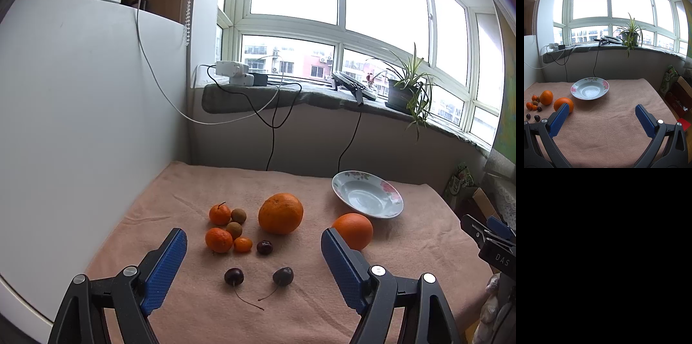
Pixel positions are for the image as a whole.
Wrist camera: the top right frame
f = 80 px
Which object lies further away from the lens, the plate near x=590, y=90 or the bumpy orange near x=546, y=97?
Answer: plate
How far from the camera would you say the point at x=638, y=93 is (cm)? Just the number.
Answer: 36.1
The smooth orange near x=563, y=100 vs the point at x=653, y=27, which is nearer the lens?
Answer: smooth orange near x=563, y=100
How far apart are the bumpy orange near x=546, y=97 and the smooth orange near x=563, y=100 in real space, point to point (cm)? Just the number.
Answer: 10.4
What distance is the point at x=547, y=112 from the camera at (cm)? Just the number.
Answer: 23.9
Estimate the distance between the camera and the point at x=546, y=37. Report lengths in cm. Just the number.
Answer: 49.9
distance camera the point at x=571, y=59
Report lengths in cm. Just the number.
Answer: 51.1
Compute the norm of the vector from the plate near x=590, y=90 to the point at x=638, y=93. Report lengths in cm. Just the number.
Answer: 23.2
